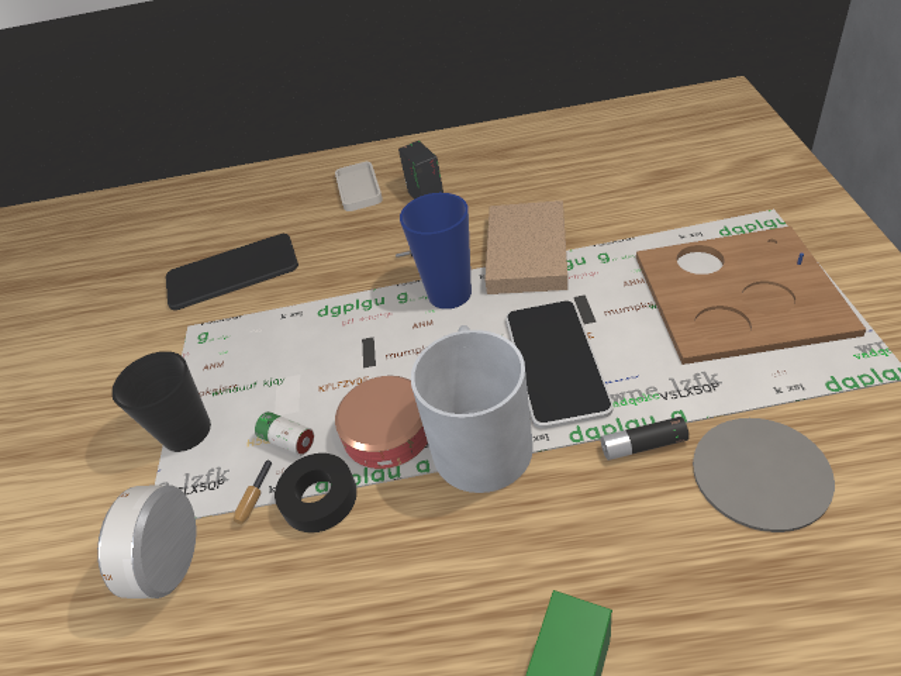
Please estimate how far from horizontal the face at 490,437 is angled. 90 deg.
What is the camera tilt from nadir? 45 deg.
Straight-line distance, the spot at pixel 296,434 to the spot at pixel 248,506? 7.3 centimeters.
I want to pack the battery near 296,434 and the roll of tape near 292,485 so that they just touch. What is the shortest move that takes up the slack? 1.3 centimeters.
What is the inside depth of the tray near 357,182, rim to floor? 0.8 centimeters.
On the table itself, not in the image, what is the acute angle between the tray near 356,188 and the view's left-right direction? 76 deg.
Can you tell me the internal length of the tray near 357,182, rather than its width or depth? 8.8 centimeters.
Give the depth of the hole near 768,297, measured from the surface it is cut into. 0.4 centimeters.
